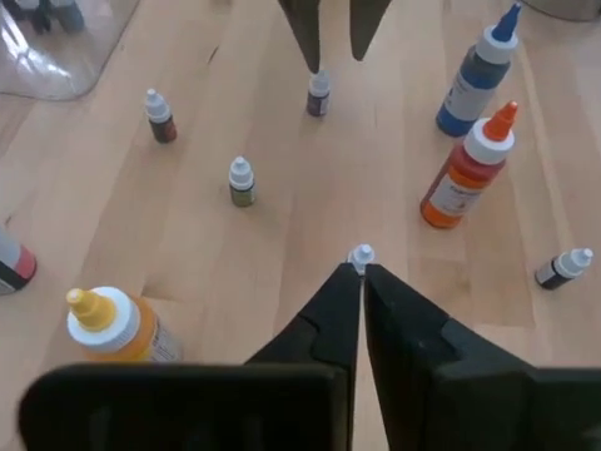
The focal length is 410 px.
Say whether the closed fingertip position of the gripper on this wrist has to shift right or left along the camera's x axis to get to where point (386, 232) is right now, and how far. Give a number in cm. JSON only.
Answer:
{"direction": "right", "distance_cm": 5.2}

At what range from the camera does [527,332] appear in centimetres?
28.4

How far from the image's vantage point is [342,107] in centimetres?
38.3

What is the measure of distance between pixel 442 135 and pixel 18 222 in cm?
35.5

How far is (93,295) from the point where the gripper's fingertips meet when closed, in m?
0.118

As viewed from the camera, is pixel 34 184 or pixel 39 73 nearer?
pixel 34 184

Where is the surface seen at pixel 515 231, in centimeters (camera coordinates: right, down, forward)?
(17.6, 0.5, 32.5)

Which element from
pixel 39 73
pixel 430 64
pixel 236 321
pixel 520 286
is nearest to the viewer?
pixel 236 321

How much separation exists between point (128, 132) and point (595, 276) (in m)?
0.400

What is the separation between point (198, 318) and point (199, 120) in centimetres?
17.9

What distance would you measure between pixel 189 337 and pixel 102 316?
0.346 ft

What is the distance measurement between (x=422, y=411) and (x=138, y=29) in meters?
0.461

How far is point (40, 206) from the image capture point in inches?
12.38

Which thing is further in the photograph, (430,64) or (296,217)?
(430,64)

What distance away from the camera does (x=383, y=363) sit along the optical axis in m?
0.089

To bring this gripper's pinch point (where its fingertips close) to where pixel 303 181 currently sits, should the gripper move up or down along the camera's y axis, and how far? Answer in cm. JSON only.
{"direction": "up", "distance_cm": 5.5}

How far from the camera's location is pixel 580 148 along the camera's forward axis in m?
0.373

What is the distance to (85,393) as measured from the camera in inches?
1.43

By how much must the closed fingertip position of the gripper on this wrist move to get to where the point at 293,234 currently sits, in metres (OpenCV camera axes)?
(-0.020, -0.011, 0.205)

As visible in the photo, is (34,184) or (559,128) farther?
(559,128)

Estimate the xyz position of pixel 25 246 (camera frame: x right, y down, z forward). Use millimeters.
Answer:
(-196, 15, 298)

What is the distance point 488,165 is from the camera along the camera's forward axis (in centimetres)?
25.5

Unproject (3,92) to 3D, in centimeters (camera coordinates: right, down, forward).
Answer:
(-26.0, -11.7, 36.6)

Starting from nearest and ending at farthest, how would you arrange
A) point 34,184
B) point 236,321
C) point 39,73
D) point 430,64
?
point 236,321 < point 34,184 < point 39,73 < point 430,64

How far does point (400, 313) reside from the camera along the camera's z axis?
78mm

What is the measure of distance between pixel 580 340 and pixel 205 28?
1.444 feet

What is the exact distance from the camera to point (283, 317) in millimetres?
282
